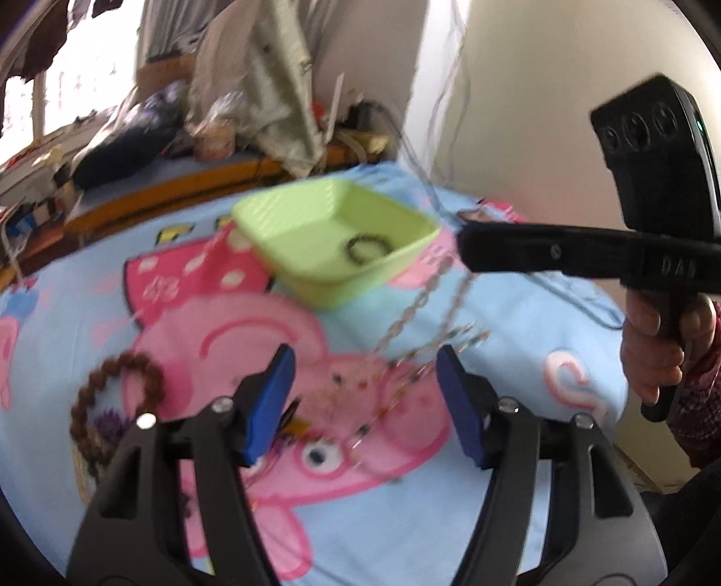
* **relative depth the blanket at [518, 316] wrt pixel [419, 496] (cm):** 13.8
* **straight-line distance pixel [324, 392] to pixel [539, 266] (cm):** 14.9
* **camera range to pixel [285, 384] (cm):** 10.1
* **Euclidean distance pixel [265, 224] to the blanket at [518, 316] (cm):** 29.6
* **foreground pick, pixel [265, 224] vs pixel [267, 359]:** pixel [267, 359]
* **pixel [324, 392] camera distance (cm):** 17.6
